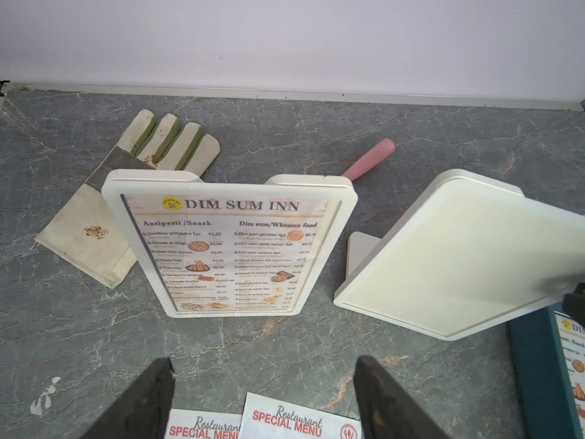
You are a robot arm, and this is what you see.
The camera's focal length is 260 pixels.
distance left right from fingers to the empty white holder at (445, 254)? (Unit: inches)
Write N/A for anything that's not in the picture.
right by 6.6 in
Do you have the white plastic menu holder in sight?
yes
